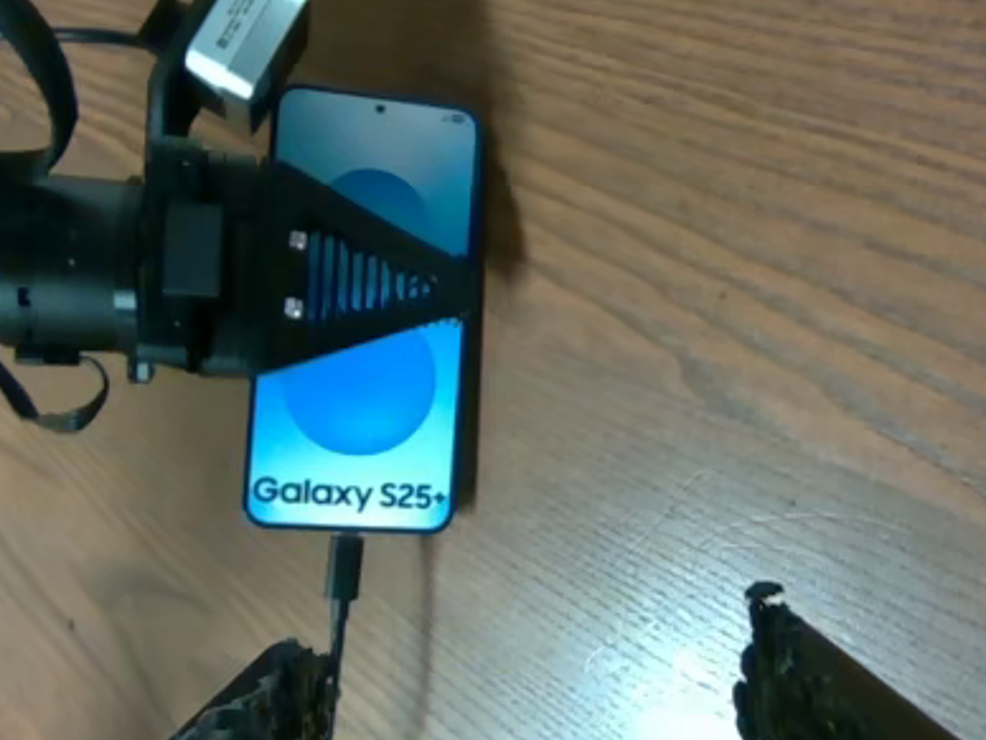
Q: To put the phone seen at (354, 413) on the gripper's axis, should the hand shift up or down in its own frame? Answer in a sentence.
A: Go down.
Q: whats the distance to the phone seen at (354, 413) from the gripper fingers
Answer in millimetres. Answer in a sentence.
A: It's 207 mm.
